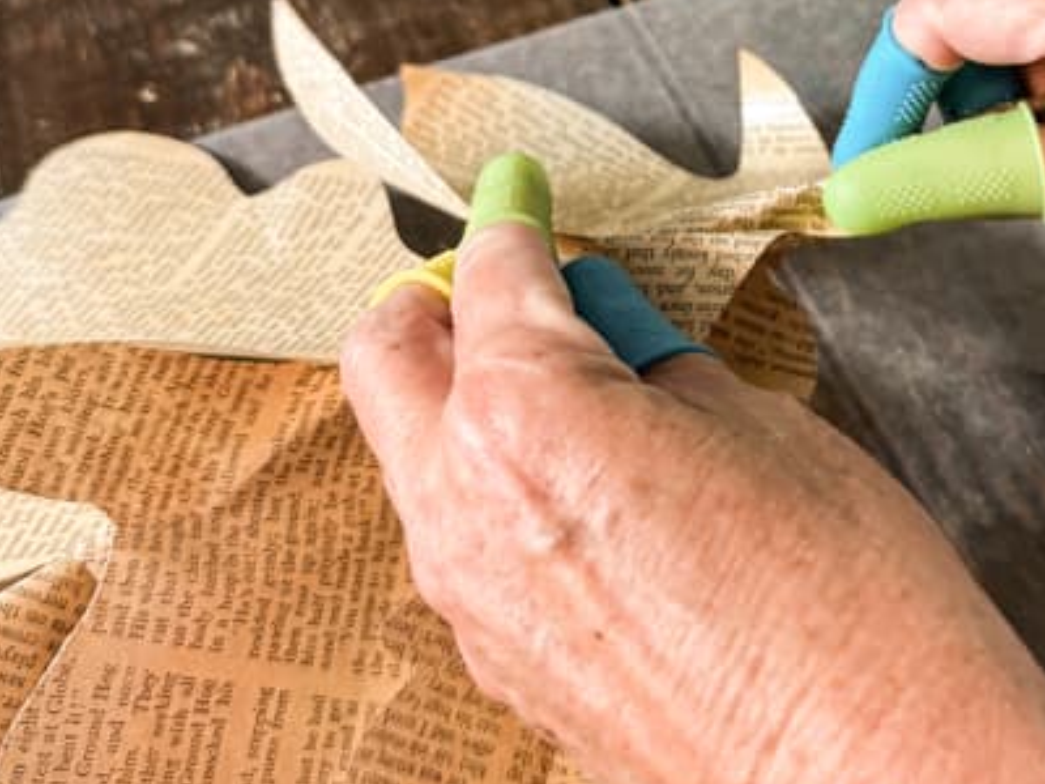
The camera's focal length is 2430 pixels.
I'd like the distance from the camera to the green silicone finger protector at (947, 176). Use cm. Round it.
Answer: 58 centimetres
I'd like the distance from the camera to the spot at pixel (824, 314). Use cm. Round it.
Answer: 62 centimetres
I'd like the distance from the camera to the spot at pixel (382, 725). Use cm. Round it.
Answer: 54 centimetres
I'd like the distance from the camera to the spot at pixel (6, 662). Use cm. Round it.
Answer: 55 centimetres
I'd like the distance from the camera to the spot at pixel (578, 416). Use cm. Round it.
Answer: 51 centimetres
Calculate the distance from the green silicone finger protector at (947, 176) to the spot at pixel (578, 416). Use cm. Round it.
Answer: 12 centimetres
